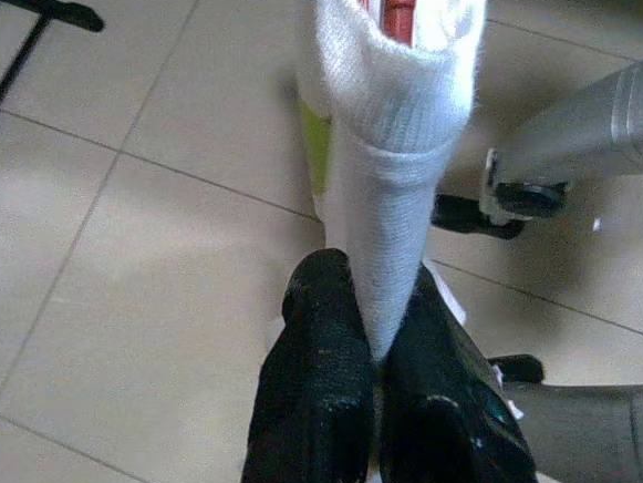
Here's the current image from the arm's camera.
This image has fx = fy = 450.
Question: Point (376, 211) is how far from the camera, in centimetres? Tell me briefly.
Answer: The camera sees point (376, 211) at a depth of 5.7 centimetres.

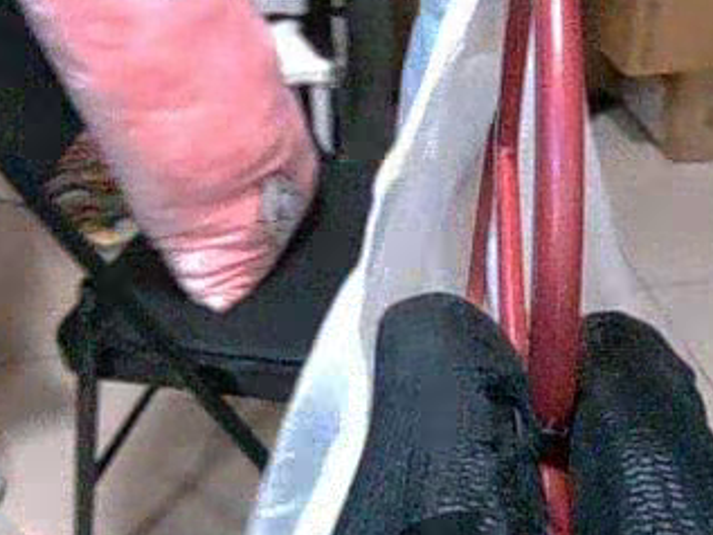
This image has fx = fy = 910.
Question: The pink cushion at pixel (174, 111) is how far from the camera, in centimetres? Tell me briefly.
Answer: The camera sees the pink cushion at pixel (174, 111) at a depth of 79.9 centimetres.

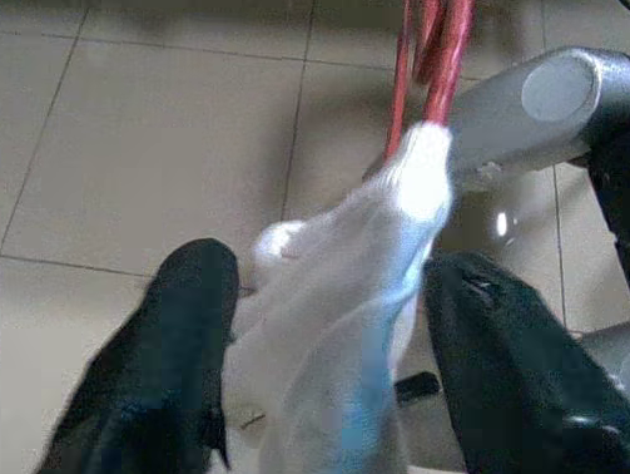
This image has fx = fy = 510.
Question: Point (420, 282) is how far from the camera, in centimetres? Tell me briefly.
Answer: The camera sees point (420, 282) at a depth of 9.0 centimetres.

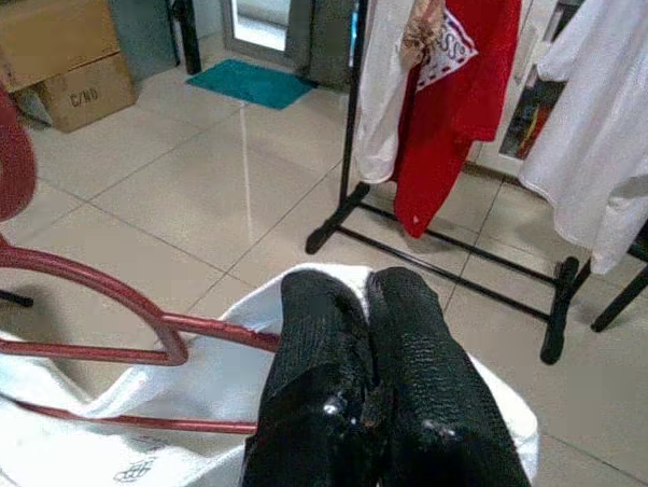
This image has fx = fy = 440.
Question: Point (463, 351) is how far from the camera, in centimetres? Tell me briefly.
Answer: The camera sees point (463, 351) at a depth of 7.1 centimetres.

